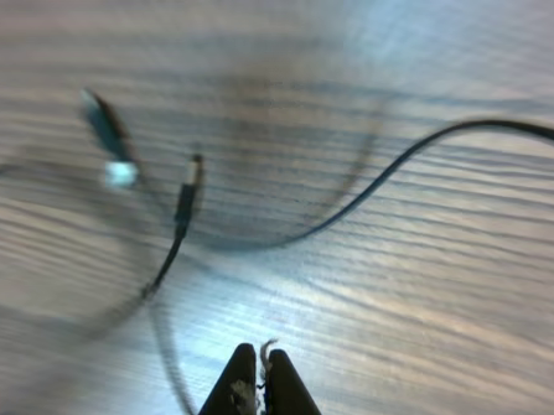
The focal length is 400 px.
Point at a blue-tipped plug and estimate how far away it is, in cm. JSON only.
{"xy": [119, 167], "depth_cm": 20.4}
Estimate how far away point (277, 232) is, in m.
0.213
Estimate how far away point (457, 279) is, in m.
0.218
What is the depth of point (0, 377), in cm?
26.5
